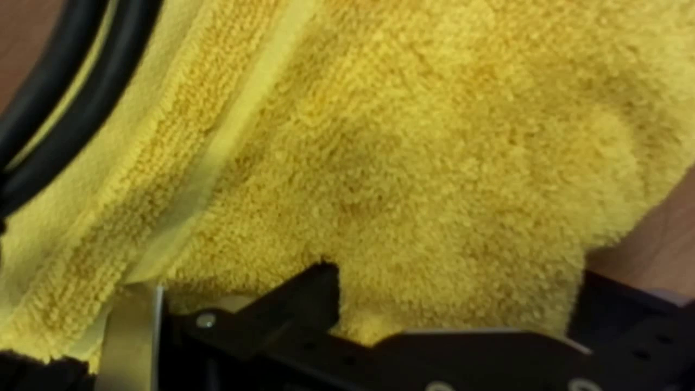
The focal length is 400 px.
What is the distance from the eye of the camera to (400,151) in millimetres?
119

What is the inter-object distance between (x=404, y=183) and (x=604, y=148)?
2.24 inches

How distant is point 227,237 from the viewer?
128 millimetres

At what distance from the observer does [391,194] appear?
12.3 centimetres

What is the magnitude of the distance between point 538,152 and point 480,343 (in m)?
0.059

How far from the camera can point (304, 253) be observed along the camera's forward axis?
130 mm

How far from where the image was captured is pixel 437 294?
126 millimetres

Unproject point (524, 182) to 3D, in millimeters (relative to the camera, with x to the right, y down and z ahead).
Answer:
(52, -4, 117)

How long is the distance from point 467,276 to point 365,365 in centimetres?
5.8

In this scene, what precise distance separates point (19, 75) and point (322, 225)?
115 mm

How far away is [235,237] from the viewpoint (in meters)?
0.128

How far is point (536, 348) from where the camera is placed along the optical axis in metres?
0.086

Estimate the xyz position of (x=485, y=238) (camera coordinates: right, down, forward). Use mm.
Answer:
(42, 13, 121)

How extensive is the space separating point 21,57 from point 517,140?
0.536 ft

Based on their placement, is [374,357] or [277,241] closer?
[374,357]

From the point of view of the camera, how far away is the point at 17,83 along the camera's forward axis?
5.33 inches

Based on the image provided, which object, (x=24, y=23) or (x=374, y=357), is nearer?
(x=374, y=357)

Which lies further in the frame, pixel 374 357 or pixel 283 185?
pixel 283 185

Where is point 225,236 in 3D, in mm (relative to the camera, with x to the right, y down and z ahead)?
(-39, 13, 128)

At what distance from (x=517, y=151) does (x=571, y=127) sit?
16mm

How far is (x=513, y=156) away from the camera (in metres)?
0.117
